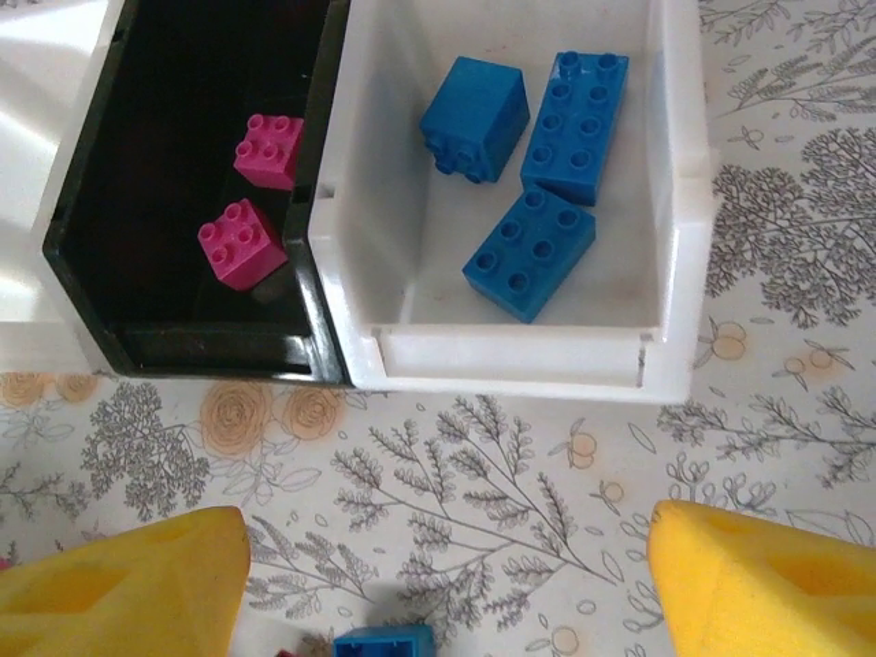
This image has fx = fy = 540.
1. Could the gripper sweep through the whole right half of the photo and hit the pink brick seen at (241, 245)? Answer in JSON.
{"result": "no"}
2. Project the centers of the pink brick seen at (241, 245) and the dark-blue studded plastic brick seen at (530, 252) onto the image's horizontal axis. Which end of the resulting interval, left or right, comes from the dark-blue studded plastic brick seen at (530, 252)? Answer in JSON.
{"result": "right"}
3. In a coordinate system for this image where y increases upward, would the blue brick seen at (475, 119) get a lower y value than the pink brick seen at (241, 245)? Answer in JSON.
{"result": "no"}
